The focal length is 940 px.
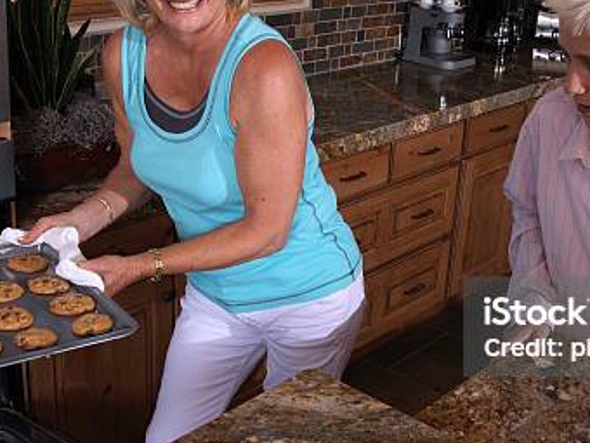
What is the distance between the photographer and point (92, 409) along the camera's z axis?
91.8 inches

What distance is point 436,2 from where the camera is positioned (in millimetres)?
3929

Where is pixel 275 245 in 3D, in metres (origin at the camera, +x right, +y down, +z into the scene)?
(-0.03, 0.04, 1.66)

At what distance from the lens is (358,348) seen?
10.9ft

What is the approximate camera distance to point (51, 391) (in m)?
2.19

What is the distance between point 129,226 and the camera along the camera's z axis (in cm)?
224

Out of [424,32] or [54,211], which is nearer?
[54,211]

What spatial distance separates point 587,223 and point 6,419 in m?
1.08

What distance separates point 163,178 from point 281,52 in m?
0.34

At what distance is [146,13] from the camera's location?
175 centimetres

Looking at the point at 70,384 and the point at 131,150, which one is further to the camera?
the point at 70,384

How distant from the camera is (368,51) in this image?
12.4ft

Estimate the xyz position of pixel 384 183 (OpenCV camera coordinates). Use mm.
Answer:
(296, -127, 3084)

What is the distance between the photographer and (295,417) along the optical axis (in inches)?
44.2

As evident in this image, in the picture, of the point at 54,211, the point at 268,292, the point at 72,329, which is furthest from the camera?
the point at 54,211

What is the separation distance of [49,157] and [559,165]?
3.76 ft

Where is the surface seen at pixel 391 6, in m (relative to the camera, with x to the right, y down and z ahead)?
(0.40, -0.89, 3.82)

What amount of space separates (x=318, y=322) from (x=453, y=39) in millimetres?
2368

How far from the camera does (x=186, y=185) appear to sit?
1723 mm

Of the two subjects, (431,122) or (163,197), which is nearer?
(163,197)

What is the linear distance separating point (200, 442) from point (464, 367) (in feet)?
7.55

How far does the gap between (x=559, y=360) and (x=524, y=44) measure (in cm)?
326

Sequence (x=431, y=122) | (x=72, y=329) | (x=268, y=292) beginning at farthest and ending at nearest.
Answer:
1. (x=431, y=122)
2. (x=268, y=292)
3. (x=72, y=329)
